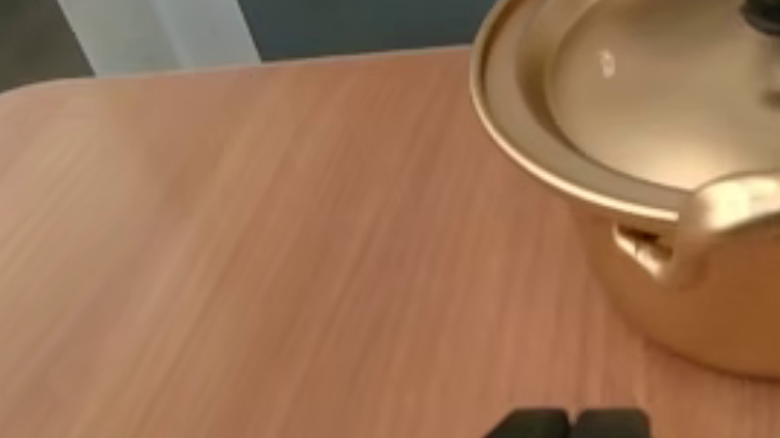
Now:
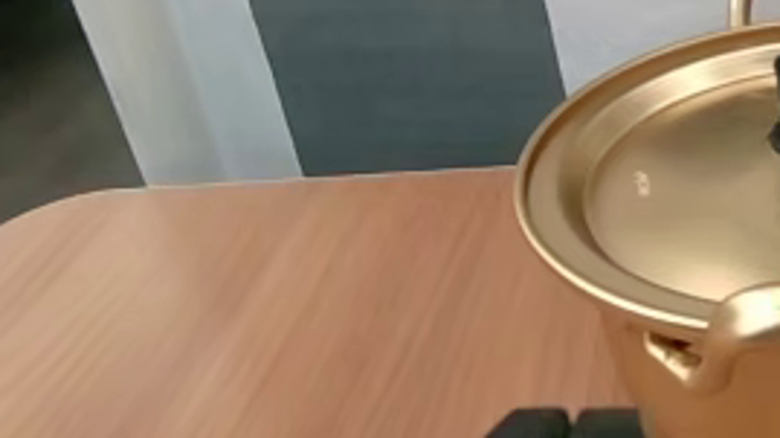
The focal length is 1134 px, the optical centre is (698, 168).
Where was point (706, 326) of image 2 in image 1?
[676, 218]
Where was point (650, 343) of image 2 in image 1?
[619, 236]
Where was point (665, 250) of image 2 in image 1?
[633, 135]
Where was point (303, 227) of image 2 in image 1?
[257, 116]
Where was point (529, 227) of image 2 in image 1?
[486, 115]
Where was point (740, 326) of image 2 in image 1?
[713, 219]
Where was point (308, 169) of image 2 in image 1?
[265, 53]
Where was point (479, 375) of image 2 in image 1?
[446, 267]
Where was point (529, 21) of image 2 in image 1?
out of view
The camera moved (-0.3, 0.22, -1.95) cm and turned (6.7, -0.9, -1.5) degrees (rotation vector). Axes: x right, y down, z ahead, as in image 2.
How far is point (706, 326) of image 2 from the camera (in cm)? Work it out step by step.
Match in image 1: (676, 218)
Lens distortion: small
With the camera's turn undone = (676, 218) rotated by (-6.7, 0.9, 1.5) degrees = (691, 352)
Parallax in y = 352 - 326 = 26 px
Pixels from centre = 352 - 168 = 184 px
Depth = (focal length * move down - pixels from centre * move ahead) / parallax = (1134 * 0.22 - 184 * (-1.95)) / 26 = (249.48 - (-358.8)) / 26 = 608.28 / 26 = 23.4 cm
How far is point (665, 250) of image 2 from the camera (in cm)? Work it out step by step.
Match in image 1: (633, 135)
Lens distortion: small
With the camera's turn undone = (633, 135) rotated by (-6.7, 0.9, 1.5) degrees = (650, 266)
Parallax in y = 266 - 250 = 16 px
Pixels from centre = 266 - 168 = 98 px
Depth = (focal length * move down - pixels from centre * move ahead) / parallax = (1134 * 0.22 - 98 * (-1.95)) / 16 = (249.48 - (-191.1)) / 16 = 440.58 / 16 = 27.5 cm
